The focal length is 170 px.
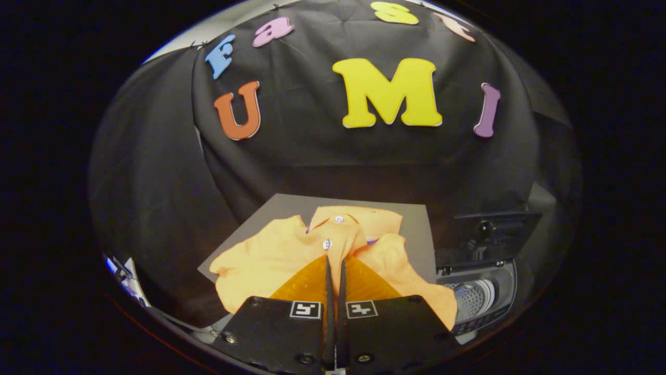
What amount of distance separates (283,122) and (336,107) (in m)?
0.20

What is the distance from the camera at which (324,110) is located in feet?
1.59

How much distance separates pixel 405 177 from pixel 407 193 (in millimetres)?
79

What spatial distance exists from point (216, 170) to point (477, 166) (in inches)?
46.63

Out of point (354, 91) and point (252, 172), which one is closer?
point (354, 91)

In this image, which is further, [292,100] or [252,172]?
[252,172]

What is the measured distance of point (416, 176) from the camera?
22.88 inches

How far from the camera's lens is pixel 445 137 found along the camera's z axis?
1.496 ft

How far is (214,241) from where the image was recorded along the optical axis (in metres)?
0.72

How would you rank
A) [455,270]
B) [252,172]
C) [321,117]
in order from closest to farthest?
[455,270] < [321,117] < [252,172]

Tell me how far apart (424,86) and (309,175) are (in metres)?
0.56

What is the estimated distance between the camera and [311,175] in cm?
66.2

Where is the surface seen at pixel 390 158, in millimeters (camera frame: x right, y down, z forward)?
(182, -144, 558)

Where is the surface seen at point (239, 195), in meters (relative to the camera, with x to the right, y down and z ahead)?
(-0.525, 0.004, 0.802)

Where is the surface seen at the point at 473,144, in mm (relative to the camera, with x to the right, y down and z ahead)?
(485, -204, 441)

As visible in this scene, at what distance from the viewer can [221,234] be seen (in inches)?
30.20

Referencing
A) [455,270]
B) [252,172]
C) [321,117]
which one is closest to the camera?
[455,270]

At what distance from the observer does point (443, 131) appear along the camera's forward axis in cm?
44.3

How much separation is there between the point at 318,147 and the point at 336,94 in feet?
0.73

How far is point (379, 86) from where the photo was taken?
386 millimetres

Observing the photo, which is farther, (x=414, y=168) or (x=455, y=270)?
(x=414, y=168)

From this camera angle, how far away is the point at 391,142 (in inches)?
20.50

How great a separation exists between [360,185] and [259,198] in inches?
19.93
